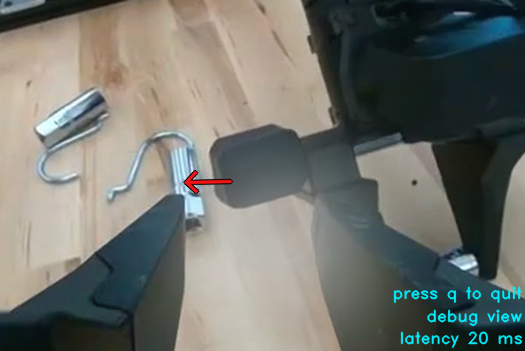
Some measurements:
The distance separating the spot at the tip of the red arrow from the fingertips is 0.189 m.
